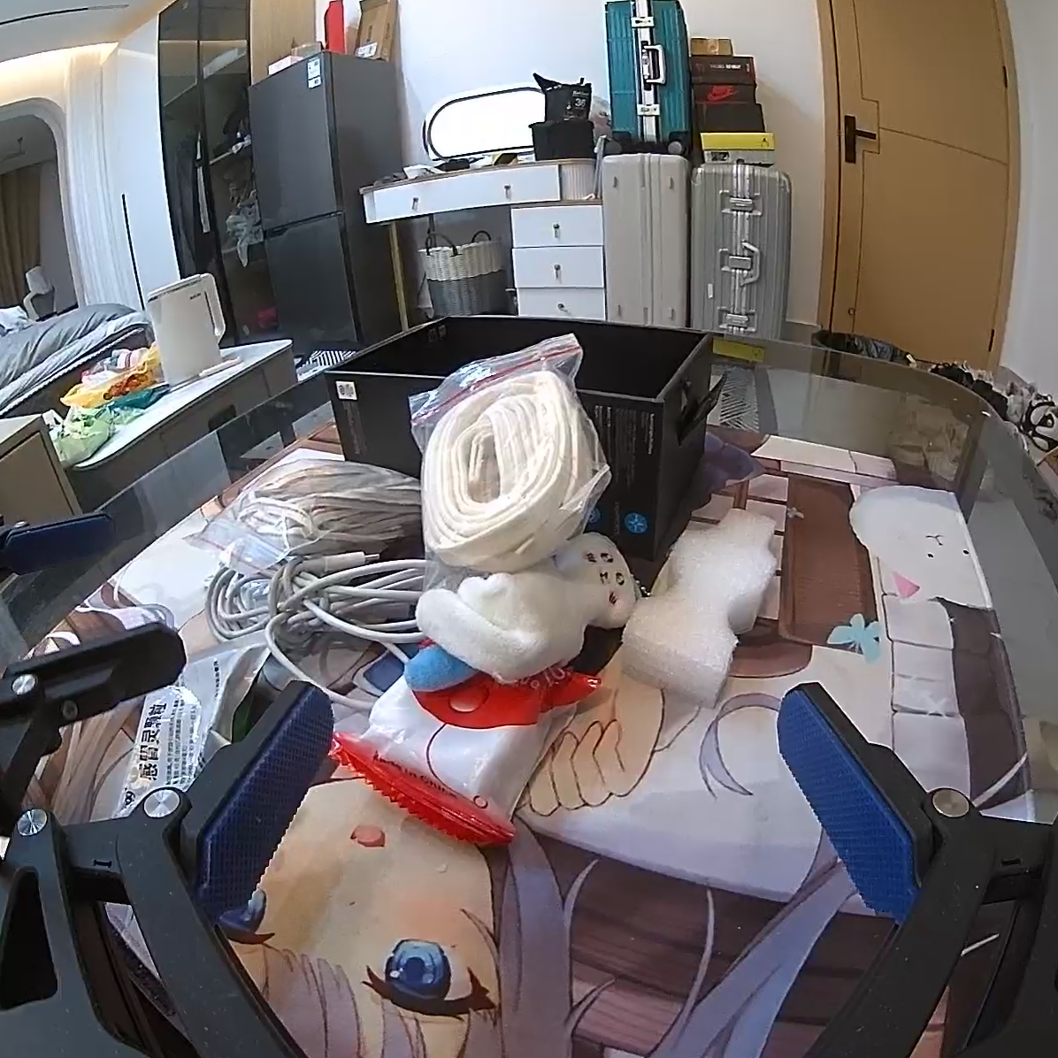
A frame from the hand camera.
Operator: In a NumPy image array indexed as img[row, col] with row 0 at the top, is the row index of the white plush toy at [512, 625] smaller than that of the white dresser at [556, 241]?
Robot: No.
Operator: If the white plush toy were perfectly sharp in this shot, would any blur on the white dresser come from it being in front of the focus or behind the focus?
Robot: Behind the focus.
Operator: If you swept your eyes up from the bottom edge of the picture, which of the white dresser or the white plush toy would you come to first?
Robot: The white plush toy.
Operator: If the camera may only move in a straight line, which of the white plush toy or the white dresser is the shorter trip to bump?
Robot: The white plush toy.
